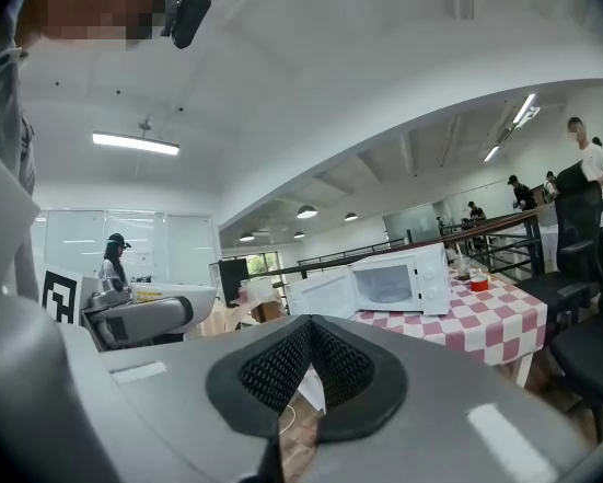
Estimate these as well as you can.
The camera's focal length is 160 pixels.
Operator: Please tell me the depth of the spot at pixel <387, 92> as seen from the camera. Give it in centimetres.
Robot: 130 centimeters
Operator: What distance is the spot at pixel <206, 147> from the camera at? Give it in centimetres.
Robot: 297 centimeters
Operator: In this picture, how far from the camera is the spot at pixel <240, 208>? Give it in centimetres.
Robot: 305 centimeters
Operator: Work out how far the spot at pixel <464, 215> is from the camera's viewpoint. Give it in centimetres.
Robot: 422 centimeters
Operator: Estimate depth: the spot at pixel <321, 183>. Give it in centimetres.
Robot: 541 centimeters
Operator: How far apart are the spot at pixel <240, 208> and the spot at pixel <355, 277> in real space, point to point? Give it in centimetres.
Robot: 278 centimeters
